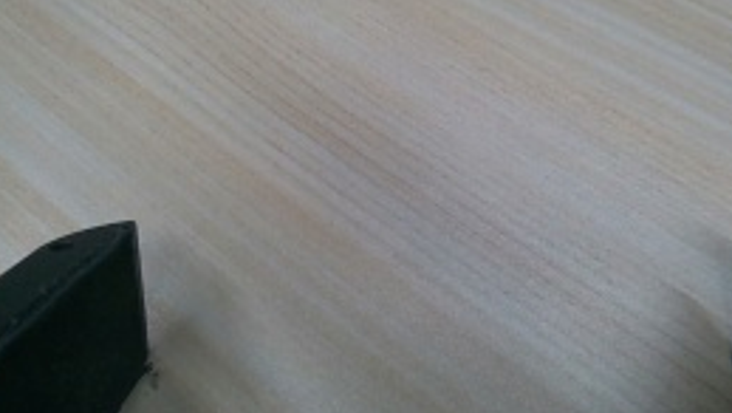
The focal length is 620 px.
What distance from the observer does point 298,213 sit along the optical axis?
114 mm

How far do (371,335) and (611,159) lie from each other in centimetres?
5.7

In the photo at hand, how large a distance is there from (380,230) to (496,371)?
0.032 metres

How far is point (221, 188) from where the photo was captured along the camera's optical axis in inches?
4.59

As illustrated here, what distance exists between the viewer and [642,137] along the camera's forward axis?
11.9 centimetres

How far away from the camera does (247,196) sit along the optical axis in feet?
0.380

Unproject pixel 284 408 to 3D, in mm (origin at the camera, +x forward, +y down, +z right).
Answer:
(100, 33, -13)

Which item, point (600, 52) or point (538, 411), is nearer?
point (538, 411)

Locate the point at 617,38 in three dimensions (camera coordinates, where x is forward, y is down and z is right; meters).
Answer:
(0.129, -0.036, 0.054)

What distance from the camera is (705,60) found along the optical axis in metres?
0.126

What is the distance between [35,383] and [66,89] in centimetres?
8.1

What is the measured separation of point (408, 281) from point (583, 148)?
4.4 cm

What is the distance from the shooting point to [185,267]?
0.363 ft

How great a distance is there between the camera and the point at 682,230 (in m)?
0.111

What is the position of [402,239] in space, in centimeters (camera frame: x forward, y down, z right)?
(11.1, 0.6, 0.7)

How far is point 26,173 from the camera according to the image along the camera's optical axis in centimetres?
11.9

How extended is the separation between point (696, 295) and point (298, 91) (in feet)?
0.275

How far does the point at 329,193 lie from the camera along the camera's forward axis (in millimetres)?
115

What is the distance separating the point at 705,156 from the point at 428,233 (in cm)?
5.7

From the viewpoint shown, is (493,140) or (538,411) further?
(493,140)
